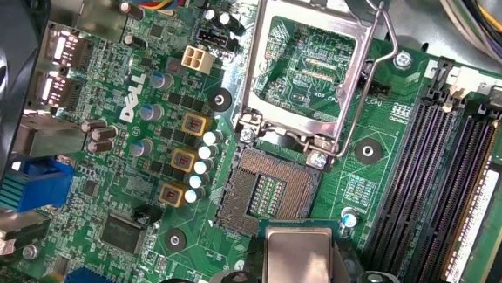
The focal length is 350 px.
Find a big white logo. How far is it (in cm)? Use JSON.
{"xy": [126, 115], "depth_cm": 18.2}
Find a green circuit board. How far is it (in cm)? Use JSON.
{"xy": [126, 181], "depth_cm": 18.2}
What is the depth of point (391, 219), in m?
0.152
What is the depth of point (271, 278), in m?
0.157
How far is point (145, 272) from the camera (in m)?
0.179
